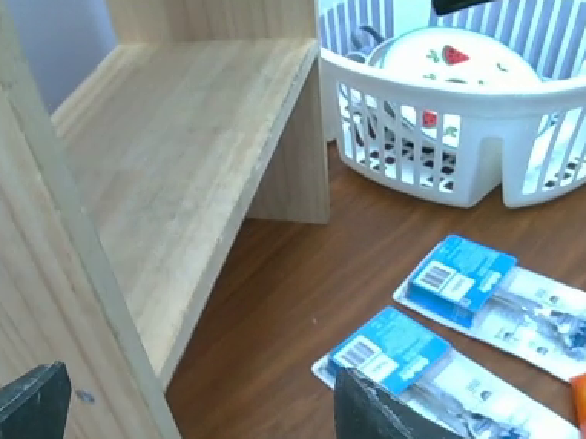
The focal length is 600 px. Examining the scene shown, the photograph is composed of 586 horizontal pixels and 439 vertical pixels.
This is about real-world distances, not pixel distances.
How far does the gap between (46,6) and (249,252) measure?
31.2 centimetres

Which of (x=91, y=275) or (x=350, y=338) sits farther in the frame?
(x=350, y=338)

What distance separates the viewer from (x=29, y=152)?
0.18 m

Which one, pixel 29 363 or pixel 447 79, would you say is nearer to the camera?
pixel 29 363

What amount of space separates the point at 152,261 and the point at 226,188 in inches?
2.99

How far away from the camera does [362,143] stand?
69.6cm

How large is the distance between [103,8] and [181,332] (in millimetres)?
415

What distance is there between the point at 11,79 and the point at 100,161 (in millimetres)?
267

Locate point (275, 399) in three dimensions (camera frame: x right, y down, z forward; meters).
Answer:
(-0.015, 0.157, 0.509)

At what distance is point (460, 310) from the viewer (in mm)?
551

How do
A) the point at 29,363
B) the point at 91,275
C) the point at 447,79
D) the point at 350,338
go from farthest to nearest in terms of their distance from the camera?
the point at 447,79
the point at 350,338
the point at 29,363
the point at 91,275

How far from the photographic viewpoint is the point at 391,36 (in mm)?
911

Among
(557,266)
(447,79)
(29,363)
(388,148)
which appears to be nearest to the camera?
(29,363)

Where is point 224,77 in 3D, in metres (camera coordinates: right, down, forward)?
(-0.058, -0.117, 0.510)

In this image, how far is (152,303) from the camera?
0.32 metres

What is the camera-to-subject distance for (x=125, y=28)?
580mm

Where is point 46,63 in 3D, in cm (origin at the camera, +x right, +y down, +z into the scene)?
(-23.5, -14.8, 56.4)

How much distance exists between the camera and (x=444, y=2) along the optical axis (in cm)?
40.5

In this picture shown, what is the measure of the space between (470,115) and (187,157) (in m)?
0.29

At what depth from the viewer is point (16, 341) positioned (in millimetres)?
261

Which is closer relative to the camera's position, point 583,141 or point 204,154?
point 204,154

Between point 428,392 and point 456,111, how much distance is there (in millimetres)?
260

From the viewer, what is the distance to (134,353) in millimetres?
252
